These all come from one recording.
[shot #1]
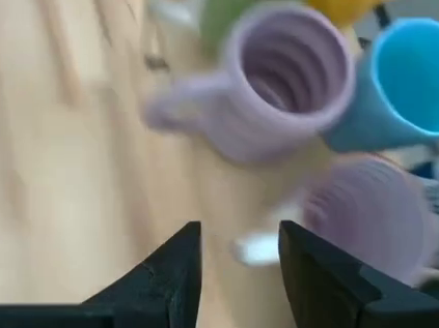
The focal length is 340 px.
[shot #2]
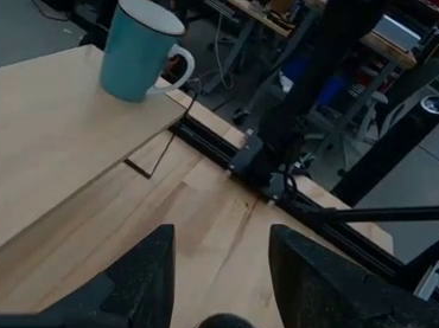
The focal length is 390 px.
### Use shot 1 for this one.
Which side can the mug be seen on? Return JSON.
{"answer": "right"}

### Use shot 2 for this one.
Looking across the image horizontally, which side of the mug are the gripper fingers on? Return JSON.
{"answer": "right"}

